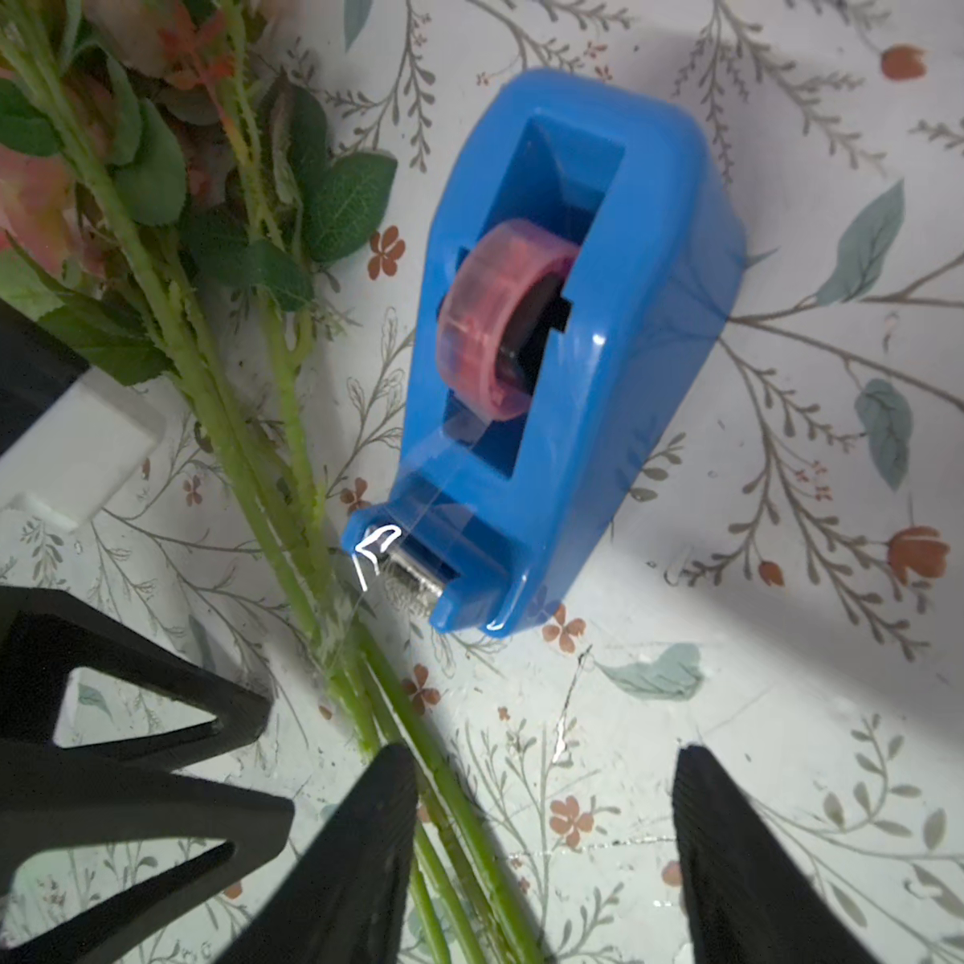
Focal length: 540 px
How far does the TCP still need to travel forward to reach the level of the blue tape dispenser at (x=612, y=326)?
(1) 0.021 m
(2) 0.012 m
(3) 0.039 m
(3)
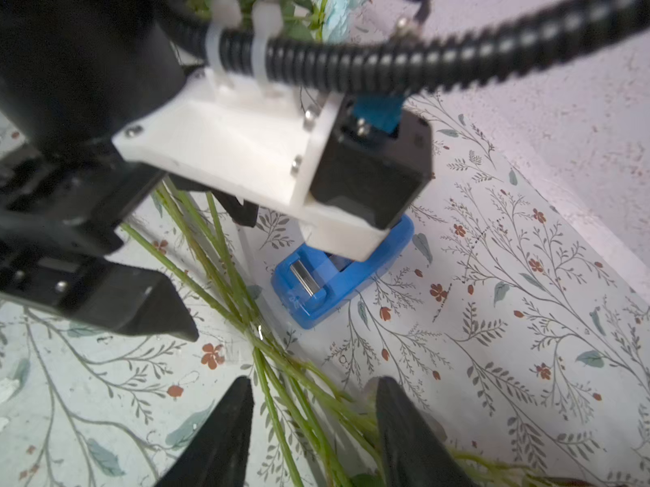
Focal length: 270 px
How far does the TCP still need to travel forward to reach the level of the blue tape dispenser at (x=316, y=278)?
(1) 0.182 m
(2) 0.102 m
(2)
